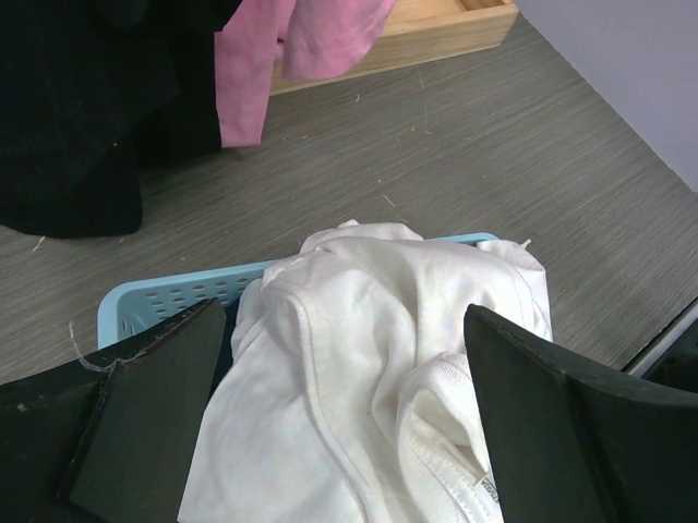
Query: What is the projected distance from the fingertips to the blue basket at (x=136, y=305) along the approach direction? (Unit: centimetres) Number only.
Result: 7.8
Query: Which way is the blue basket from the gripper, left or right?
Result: left
